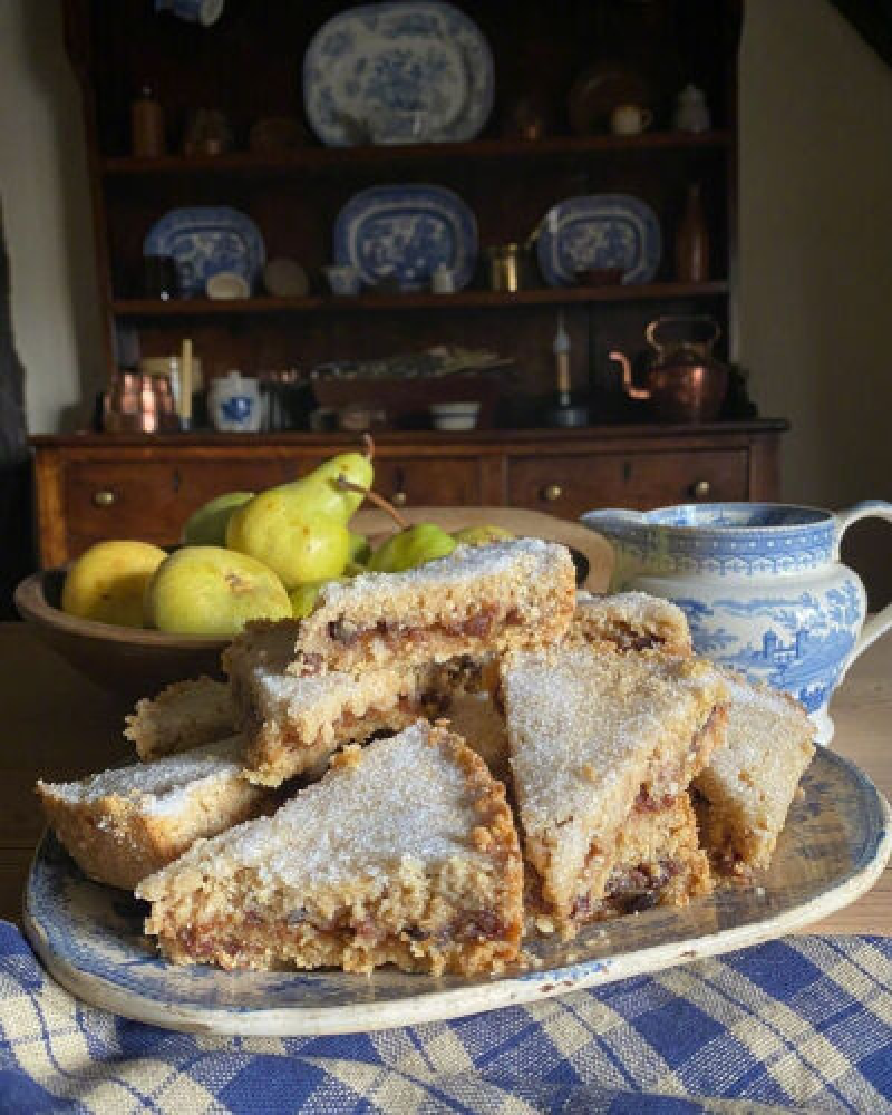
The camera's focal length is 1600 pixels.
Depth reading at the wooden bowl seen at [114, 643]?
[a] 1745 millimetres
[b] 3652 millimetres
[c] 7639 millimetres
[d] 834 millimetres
d
